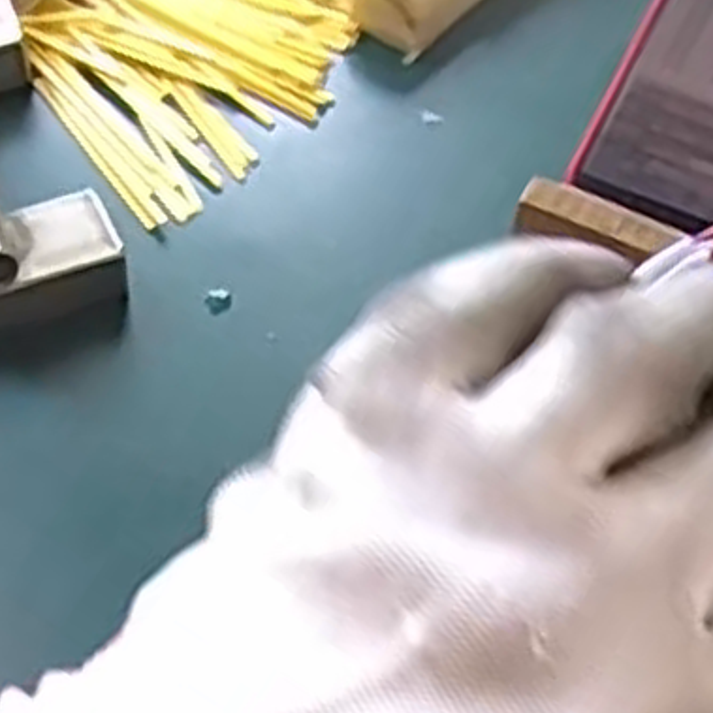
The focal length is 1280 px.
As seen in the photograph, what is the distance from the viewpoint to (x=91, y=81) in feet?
1.894

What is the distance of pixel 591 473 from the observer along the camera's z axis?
17.6cm

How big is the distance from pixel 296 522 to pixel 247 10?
1.536ft

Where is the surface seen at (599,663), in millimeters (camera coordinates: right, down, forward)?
(31, 40, 168)

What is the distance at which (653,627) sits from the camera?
17.1 cm

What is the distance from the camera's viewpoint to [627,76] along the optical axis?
51.9 cm

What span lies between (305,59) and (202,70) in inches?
1.90

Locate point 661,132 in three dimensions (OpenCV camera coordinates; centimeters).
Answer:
(11.1, -8.2, 51.1)

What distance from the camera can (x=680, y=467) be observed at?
0.583 feet

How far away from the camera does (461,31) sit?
0.615m

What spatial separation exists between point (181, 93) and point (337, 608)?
439 millimetres

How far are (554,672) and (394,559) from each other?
2.5cm

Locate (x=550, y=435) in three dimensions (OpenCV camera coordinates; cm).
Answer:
(2.5, 1.1, 17.3)

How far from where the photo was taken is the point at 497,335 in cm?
18.6

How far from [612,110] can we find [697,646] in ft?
1.217

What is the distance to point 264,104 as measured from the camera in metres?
0.572

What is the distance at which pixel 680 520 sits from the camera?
0.173 metres
